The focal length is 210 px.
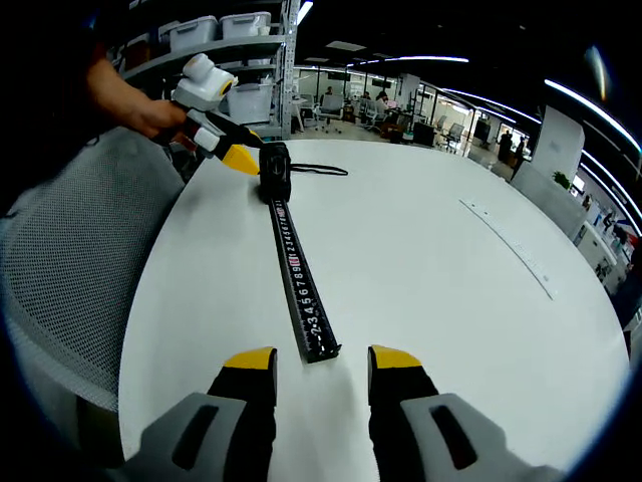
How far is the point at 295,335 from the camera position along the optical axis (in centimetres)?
16.3

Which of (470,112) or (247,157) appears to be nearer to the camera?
(247,157)

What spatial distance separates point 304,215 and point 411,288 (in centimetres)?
17.2

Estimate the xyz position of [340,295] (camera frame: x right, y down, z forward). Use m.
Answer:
(0.015, 0.045, 0.197)

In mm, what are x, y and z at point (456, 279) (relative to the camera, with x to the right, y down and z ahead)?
(161, 38, 221)

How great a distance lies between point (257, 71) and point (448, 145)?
4.666 metres

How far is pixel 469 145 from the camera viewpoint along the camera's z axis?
174.96 inches

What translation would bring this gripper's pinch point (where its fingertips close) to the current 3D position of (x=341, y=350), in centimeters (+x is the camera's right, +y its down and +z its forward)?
(1.0, 2.0, 3.0)

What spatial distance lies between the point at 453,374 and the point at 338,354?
106 millimetres

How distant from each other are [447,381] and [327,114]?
472.5 centimetres

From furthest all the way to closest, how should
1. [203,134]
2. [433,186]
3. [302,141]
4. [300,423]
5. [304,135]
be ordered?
1. [304,135]
2. [302,141]
3. [433,186]
4. [203,134]
5. [300,423]

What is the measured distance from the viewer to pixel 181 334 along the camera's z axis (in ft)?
0.478

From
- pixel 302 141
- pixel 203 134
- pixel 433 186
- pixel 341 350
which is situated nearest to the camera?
pixel 341 350

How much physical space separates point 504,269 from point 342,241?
25.8 cm

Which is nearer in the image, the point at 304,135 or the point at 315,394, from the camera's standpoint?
the point at 315,394

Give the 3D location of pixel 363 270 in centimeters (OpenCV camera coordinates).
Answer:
(4.2, 2.4, 22.3)

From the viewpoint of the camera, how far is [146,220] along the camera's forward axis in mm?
260

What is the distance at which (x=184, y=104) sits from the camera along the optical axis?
18.6cm

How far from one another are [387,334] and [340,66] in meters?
6.847

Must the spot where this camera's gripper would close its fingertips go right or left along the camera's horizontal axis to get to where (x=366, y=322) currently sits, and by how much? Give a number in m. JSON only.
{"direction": "right", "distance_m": 0.033}

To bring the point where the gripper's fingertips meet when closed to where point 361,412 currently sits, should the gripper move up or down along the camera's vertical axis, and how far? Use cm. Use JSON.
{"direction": "down", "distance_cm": 5.6}

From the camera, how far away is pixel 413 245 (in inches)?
10.34

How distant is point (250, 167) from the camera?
0.234 m

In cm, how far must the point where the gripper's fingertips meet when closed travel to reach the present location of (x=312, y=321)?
3.9

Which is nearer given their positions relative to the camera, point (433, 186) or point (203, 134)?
point (203, 134)

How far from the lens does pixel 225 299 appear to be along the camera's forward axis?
7.13 inches

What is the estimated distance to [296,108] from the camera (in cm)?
341.3
